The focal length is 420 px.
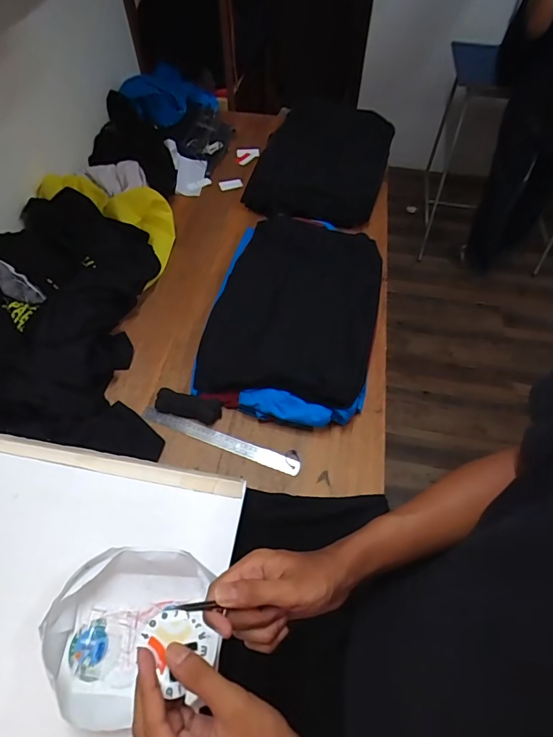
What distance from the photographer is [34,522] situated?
1.813 feet

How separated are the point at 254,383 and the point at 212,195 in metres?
0.715

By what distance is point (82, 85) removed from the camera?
1191 mm

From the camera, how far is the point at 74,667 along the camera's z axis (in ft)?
1.535

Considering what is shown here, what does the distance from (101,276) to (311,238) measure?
52.4 centimetres

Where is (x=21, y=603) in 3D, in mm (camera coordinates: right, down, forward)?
(-305, 280, 502)

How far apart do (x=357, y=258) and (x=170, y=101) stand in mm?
750

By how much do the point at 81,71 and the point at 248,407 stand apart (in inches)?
43.29

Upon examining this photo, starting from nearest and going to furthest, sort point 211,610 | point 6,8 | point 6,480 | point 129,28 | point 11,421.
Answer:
point 211,610, point 6,480, point 11,421, point 6,8, point 129,28

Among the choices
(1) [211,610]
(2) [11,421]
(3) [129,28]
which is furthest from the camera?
(3) [129,28]

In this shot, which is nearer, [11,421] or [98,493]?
[98,493]

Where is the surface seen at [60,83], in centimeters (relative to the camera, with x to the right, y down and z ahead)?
(-58.5, -77.1, 114.1)

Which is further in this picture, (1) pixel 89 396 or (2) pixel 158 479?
(1) pixel 89 396

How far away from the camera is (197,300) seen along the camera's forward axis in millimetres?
1017

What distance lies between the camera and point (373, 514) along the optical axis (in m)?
0.718

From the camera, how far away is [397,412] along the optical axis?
69.61 inches

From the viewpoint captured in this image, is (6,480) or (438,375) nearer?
(6,480)

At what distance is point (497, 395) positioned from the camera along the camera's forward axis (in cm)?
183.8

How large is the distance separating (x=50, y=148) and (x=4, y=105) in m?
0.124

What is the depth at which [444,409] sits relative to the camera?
174.9 cm

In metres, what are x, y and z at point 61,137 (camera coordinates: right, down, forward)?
(-0.590, -0.633, 1.153)

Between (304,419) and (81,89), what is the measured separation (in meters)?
1.146

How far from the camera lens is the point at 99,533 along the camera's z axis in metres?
0.546
